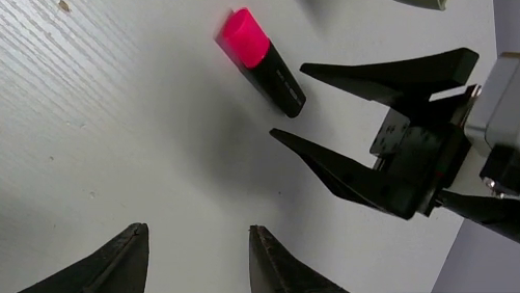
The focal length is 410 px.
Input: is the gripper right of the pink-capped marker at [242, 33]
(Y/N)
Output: N.
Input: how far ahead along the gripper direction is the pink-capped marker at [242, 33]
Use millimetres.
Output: Around 172 mm.
